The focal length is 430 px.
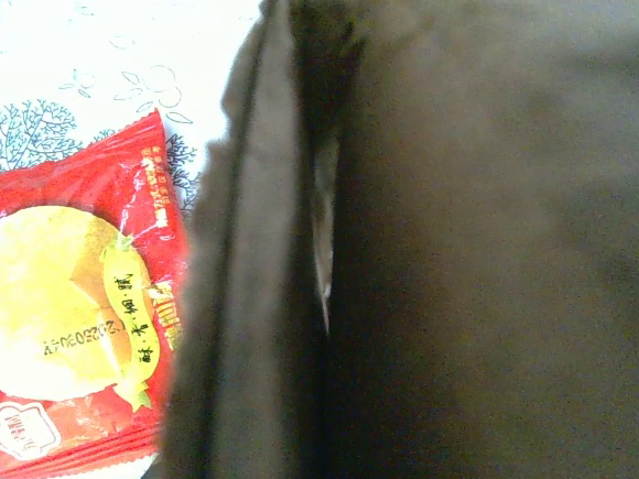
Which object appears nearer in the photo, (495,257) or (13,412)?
(13,412)

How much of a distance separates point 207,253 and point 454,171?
97 mm

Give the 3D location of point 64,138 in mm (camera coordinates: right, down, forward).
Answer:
(-89, -35, 151)

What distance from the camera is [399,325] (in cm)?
15.9

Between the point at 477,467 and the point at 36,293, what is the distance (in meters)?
0.133

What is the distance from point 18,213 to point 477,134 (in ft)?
0.522

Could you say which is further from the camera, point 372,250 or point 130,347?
point 372,250

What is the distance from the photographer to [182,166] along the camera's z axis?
0.153 meters

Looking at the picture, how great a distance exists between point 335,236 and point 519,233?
0.070 m

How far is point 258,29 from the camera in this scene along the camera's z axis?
0.507 ft

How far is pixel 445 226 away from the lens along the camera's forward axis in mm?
161

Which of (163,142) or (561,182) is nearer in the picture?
(163,142)

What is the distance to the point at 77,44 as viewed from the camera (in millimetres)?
152

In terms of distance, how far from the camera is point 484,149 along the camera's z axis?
16.2 centimetres

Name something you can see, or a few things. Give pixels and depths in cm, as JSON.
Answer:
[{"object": "red plastic snack packet", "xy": [73, 311], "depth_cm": 13.4}]

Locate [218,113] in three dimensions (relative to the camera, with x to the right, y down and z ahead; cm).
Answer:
(-3.6, -4.5, 15.4)

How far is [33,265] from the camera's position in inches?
5.25

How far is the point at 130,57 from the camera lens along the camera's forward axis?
0.152m
